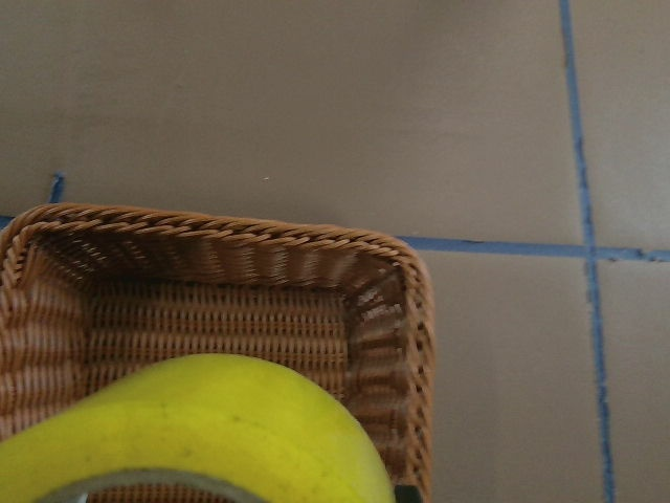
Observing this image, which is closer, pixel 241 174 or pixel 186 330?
pixel 186 330

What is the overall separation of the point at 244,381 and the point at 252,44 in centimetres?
32.5

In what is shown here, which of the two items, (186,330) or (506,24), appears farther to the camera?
(506,24)

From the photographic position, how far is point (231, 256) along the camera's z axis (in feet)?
0.99

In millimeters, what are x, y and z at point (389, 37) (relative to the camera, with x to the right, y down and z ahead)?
(44, -176, 395)

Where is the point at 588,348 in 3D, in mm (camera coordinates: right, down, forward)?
(197, 73, 379)

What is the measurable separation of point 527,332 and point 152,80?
34.0 centimetres

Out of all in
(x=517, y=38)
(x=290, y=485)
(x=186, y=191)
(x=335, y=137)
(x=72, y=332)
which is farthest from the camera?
(x=517, y=38)

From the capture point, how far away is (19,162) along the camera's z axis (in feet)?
1.10

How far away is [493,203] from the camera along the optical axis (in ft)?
1.27

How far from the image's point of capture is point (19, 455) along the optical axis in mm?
98

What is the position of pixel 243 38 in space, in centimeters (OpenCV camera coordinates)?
(-7.1, -16.7, 37.6)

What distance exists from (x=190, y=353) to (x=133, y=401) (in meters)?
0.23

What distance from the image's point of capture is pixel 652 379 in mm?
383

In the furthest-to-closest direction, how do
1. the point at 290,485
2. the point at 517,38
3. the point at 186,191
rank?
the point at 517,38 > the point at 186,191 > the point at 290,485

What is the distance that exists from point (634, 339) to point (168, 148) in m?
0.39

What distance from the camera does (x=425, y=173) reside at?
0.38 metres

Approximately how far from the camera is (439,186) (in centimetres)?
38.1

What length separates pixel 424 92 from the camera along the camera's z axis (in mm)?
392

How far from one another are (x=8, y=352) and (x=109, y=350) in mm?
63

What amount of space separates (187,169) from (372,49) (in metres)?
0.17

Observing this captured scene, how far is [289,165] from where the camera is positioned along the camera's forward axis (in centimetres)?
36.5

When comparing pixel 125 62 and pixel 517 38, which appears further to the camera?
pixel 517 38
